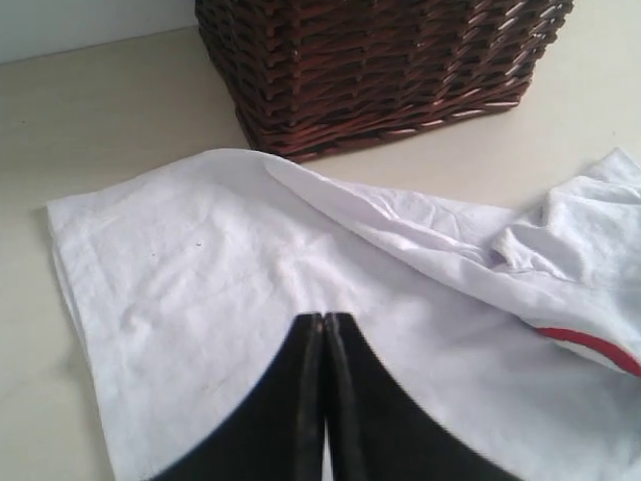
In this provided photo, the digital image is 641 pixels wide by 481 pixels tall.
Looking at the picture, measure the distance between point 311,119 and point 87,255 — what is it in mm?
193

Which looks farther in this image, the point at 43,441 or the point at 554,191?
the point at 554,191

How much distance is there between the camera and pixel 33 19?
1.567ft

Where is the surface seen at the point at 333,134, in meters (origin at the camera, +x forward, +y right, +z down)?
(0.418, 0.011, -0.087)

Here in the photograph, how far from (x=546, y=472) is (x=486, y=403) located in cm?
4.6

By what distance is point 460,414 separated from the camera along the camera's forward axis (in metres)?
0.318

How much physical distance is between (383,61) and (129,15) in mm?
295

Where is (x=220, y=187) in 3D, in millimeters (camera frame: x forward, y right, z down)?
(418, -83, -43)

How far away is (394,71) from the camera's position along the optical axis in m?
0.386

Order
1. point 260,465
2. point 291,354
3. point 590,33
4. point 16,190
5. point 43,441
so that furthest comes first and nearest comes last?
point 590,33 → point 16,190 → point 43,441 → point 291,354 → point 260,465

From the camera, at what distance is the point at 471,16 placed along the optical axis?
1.202 ft

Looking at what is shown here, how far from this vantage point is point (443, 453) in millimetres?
66

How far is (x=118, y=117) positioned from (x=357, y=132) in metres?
0.218

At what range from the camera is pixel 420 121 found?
1.477ft

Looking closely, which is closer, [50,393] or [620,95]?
[50,393]

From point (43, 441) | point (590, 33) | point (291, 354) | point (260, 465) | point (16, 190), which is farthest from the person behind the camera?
point (590, 33)

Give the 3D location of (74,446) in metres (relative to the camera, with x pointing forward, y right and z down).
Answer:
(0.298, -0.139, 0.116)

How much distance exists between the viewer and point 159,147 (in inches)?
17.41

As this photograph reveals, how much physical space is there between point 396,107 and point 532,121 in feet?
0.497

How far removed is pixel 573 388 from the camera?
321 millimetres

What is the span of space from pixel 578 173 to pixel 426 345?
23.0 centimetres

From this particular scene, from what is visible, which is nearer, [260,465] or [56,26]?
[260,465]

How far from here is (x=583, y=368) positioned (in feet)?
1.073
